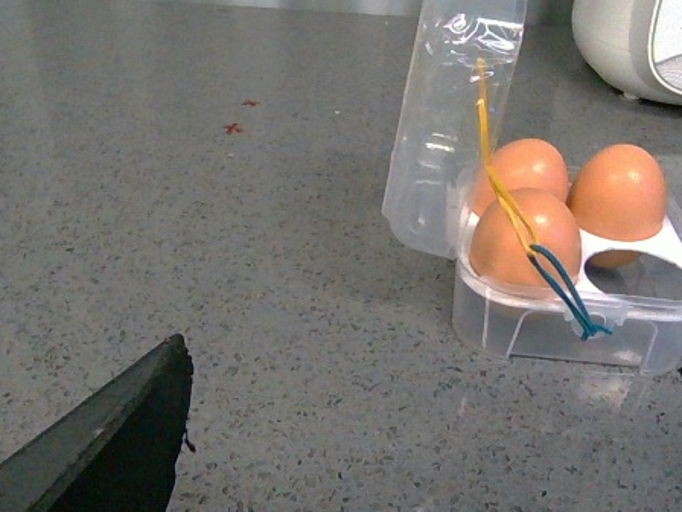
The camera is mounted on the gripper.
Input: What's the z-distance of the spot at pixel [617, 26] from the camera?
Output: 0.430 m.
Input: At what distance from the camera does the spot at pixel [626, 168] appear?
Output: 0.243 m.
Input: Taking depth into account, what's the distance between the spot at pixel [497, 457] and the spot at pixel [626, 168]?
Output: 0.131 m.
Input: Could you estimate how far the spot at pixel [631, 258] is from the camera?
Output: 0.244 m.
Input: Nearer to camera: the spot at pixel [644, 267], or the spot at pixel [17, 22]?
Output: The spot at pixel [644, 267].
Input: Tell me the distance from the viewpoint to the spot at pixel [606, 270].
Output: 0.251 m.
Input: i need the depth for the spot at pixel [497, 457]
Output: 0.197 m.
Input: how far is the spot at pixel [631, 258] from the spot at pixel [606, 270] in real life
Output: 0.011 m.
